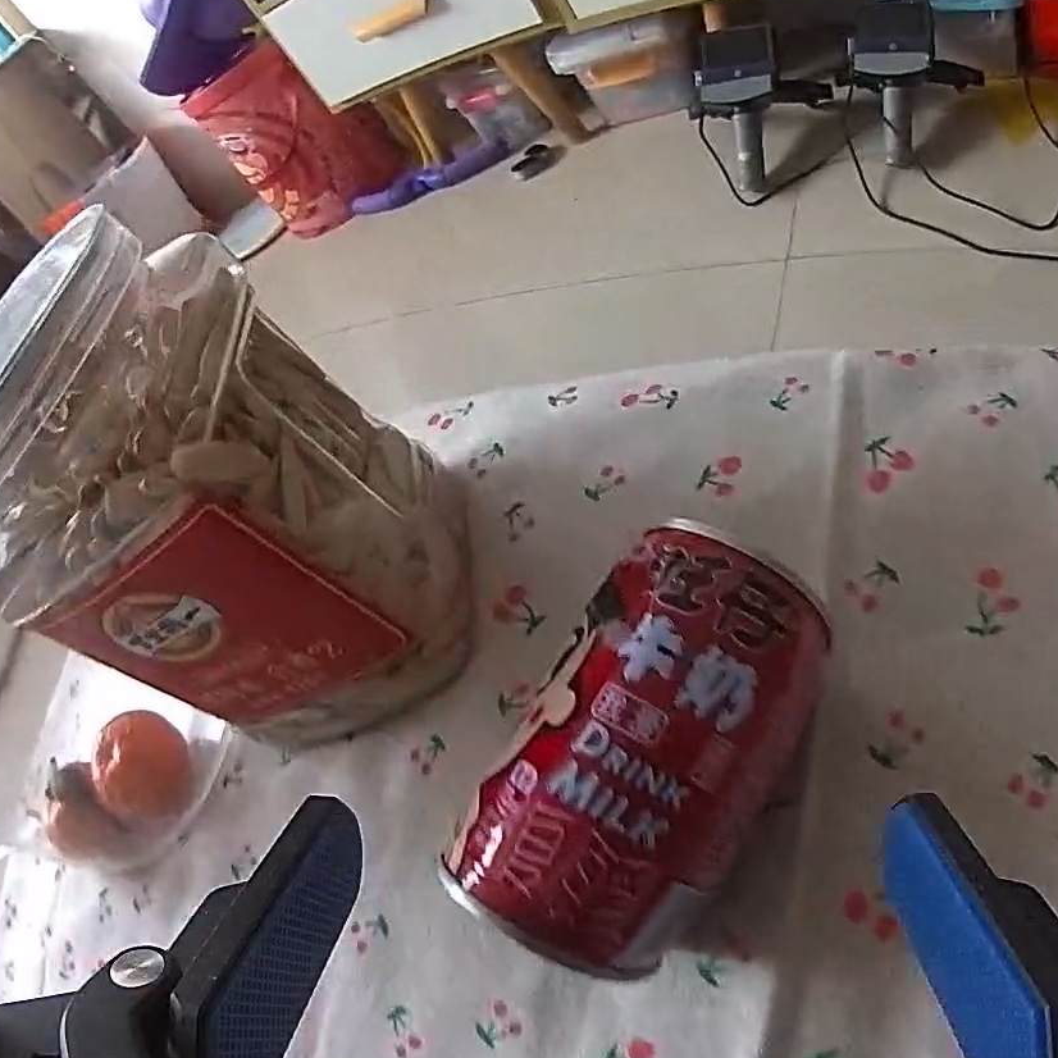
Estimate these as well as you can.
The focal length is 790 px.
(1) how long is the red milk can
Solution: 83 mm
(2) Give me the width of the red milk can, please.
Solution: 48 mm
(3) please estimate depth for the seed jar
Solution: 144 mm
